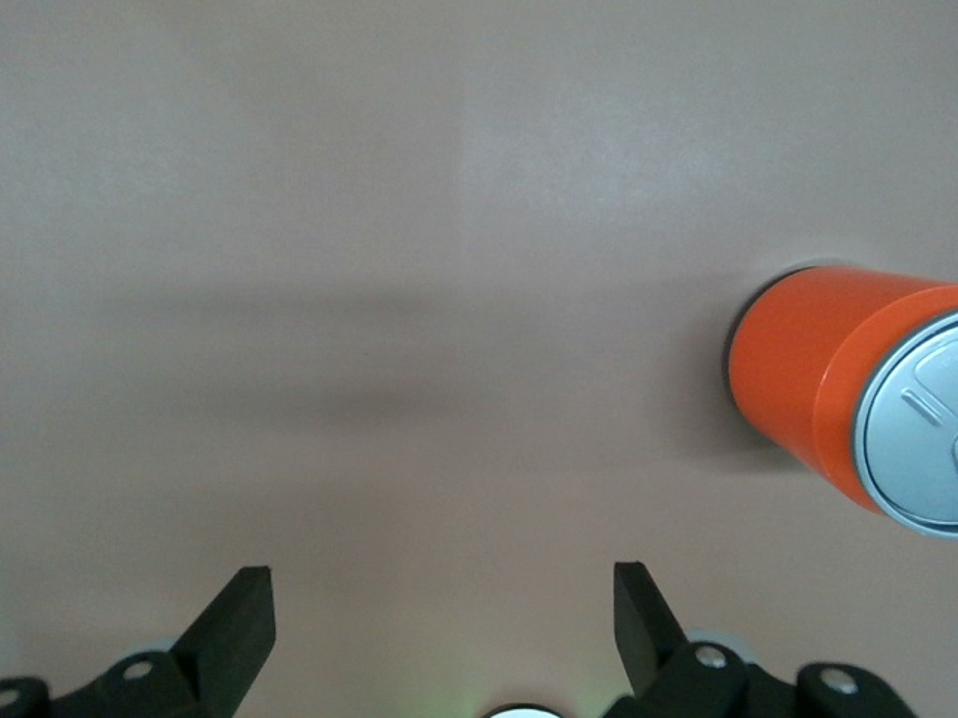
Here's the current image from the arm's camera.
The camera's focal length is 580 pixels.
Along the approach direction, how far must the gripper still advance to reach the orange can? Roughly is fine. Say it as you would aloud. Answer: twenty-four centimetres
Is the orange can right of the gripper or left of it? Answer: right
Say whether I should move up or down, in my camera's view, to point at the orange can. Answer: up
